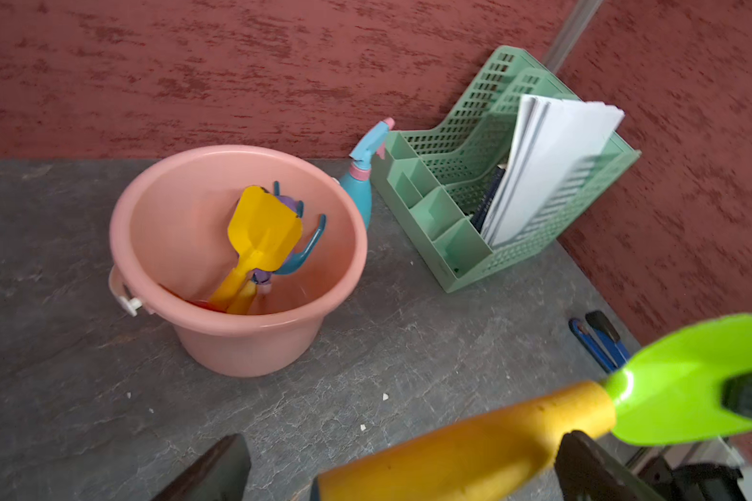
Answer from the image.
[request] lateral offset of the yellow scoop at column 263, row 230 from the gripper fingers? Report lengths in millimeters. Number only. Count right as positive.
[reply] -152
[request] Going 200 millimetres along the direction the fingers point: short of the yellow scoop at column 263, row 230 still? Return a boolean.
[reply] true
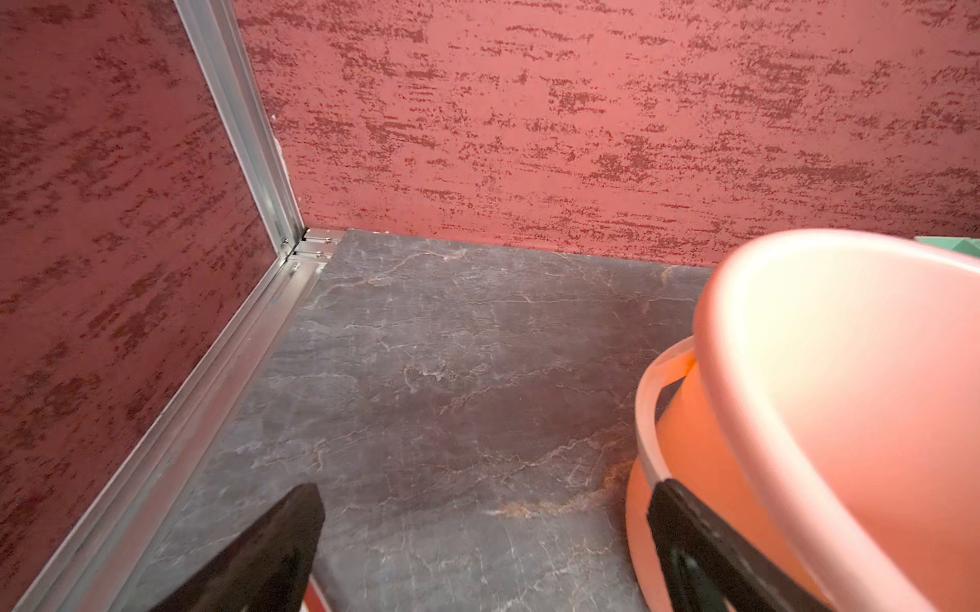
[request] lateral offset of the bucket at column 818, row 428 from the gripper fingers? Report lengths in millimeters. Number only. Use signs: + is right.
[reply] 204
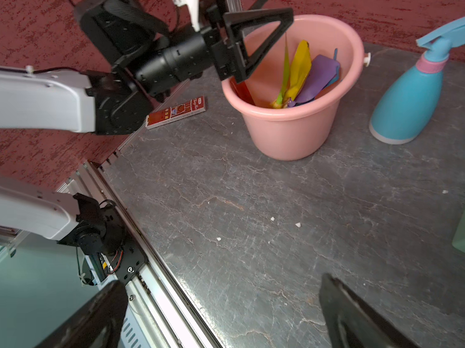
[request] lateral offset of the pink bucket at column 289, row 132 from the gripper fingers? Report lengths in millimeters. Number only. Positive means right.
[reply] 110
